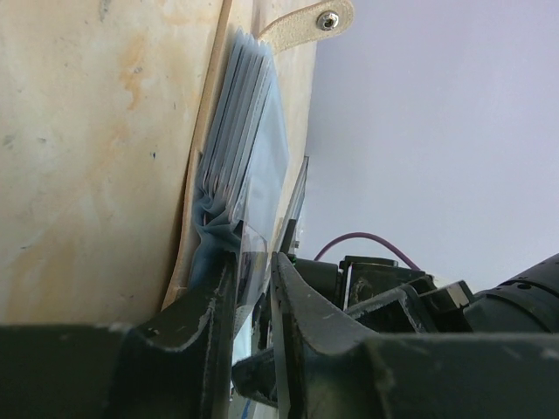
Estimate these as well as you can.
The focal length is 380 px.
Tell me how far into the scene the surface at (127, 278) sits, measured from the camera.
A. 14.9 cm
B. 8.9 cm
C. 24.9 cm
B.
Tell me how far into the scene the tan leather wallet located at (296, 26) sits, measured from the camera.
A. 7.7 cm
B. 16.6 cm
B.
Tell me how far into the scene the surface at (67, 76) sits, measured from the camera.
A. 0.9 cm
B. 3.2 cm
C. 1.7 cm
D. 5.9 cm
D.
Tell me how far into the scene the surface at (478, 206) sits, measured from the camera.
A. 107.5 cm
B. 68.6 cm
B.
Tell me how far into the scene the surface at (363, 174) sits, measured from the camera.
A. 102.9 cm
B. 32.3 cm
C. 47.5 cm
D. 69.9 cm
D.
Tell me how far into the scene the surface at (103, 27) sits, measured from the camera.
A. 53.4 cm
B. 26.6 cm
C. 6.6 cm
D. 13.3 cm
C.
